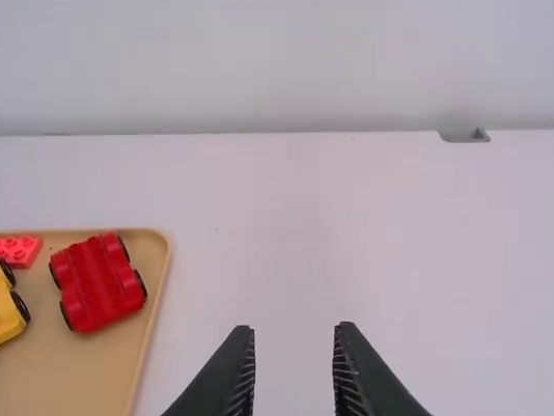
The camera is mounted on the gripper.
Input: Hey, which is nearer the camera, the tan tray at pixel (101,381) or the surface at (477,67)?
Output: The tan tray at pixel (101,381).
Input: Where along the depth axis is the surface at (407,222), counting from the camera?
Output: 422 mm.
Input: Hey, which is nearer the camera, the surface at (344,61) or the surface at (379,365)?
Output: The surface at (379,365).
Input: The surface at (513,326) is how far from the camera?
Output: 326 mm.
